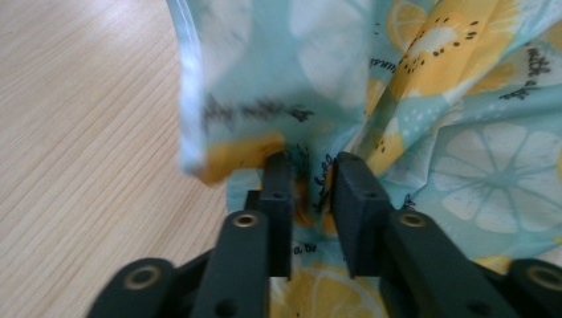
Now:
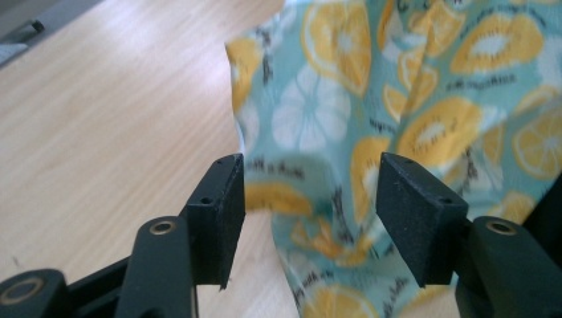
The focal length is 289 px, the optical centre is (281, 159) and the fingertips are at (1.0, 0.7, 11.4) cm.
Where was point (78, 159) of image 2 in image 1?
out of view
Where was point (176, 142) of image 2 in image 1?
[116, 80]
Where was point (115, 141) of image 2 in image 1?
[38, 83]
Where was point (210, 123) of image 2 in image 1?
[154, 62]
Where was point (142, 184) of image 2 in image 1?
[69, 136]
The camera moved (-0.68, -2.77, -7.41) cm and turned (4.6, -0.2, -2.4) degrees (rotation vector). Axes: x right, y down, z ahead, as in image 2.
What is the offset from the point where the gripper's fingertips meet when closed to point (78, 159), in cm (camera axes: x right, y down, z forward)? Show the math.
Match in image 1: out of view, so can't triangulate
Estimated depth: about 28.2 cm
Right of the camera: about -20.0 cm
Down from the camera: about 0.0 cm
Offset = (right, down, depth) - fingertips = (-20.0, 0.0, 28.2) - (1.0, 0.7, 11.4) = (-21.0, -0.7, 16.8) cm
Is that point where the fingertips would close? no
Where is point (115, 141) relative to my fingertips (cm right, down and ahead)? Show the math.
Match in image 1: (38, 83)
Lens distortion: small
Corrected for the turn = (38, 83) rotated by (-4.6, 0.2, 2.4) degrees = (47, 98)
Shift in x = 47 - 115 = -68 px
Pixels from centre = 47 - 281 = -234 px
Depth = (focal length * move right - pixels from centre * move ahead) / shift = (289 * (-0.68) - (-234) * (-7.41)) / (-68) = (-196.52 - 1733.94) / (-68) = -1930.46 / (-68) = 28.4 cm
Right of the camera = (x - centre x) * depth / focal length = (115 - 281) * 28.4 / 289 = -16.3 cm
Down from the camera = (y - centre y) * depth / focal length = (141 - 159) * 28.4 / 289 = -1.8 cm
Offset = (right, down, depth) - fingertips = (-16.3, -1.8, 28.4) - (1.0, 0.7, 11.4) = (-17.3, -2.5, 17.0) cm
Is that point where the fingertips would close? no
